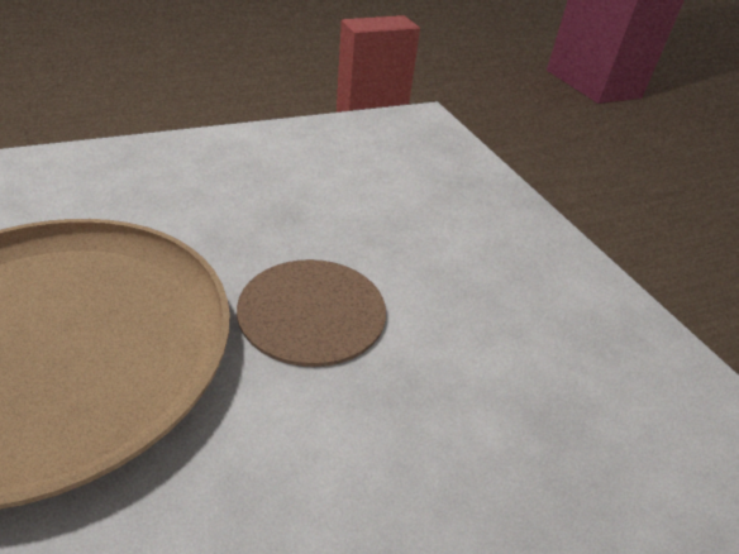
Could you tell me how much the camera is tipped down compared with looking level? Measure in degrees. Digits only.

40

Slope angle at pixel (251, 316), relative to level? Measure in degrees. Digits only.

0

